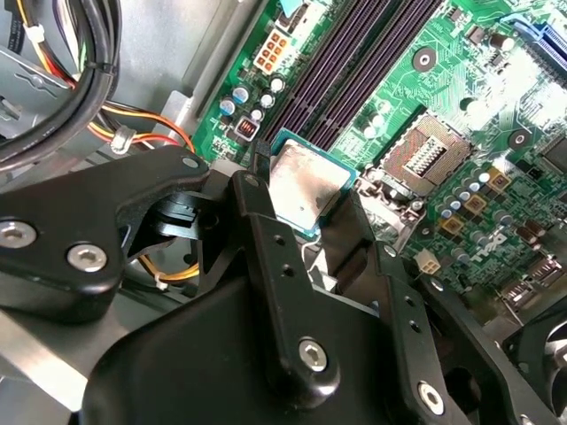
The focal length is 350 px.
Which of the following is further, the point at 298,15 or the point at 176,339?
the point at 298,15

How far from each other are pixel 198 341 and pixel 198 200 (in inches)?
2.01

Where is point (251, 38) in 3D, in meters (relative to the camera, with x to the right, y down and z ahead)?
(-0.015, -0.085, 0.173)

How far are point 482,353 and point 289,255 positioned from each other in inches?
2.45

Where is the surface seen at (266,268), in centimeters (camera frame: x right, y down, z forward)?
(-0.4, 1.3, 7.7)

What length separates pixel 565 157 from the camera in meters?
0.201

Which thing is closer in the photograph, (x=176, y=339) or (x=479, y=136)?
(x=176, y=339)

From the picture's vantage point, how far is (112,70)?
5.57 inches

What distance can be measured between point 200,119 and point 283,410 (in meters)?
0.170

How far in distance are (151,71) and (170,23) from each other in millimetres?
28

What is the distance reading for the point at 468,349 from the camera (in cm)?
10.0

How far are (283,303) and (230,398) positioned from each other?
0.066ft

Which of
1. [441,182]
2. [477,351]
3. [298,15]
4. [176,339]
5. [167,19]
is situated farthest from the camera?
[441,182]

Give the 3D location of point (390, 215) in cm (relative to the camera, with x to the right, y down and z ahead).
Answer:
(6.6, 0.3, 21.6)

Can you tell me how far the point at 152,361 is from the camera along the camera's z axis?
0.056m

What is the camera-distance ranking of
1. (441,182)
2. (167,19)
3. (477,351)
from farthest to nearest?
(441,182) → (167,19) → (477,351)

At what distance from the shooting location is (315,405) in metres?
0.061

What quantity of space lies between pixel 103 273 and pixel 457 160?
19.7cm

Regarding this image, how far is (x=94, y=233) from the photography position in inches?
2.67

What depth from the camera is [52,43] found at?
181 millimetres

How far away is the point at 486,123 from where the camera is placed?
193mm

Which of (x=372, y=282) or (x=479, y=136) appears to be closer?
(x=372, y=282)

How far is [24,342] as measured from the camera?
2.28 inches
